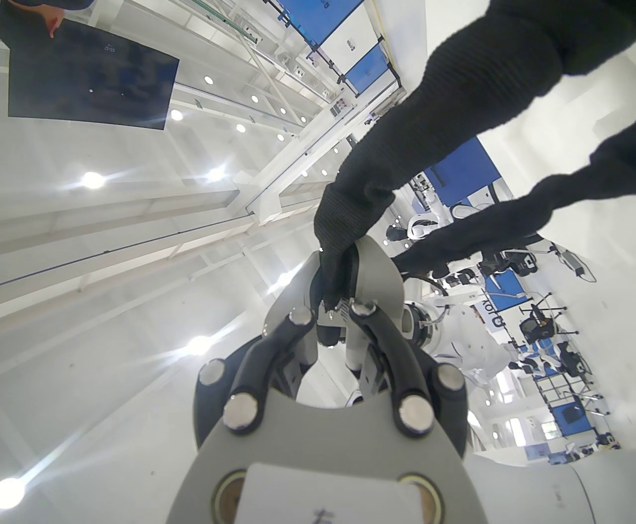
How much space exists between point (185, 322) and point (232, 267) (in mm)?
1584

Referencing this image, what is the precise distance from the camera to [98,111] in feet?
8.57

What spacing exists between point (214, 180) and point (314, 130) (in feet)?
9.12

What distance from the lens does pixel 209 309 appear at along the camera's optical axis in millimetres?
4717

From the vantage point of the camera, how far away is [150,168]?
4.49 metres

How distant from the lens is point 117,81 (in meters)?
2.62

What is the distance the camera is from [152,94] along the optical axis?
3.12 m

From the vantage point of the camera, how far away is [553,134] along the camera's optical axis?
314 mm

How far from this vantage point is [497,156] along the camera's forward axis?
60.9cm

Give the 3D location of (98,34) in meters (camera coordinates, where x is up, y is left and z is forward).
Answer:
(2.246, 2.450, 2.166)

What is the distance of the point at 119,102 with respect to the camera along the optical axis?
278.6 cm

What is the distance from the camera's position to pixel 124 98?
2804 mm

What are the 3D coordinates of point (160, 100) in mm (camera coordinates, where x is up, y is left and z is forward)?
(2111, 2420, 3278)

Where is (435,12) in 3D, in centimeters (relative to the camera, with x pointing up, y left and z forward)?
(44.6, -20.7, 43.0)

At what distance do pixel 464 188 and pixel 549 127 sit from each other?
1209 mm
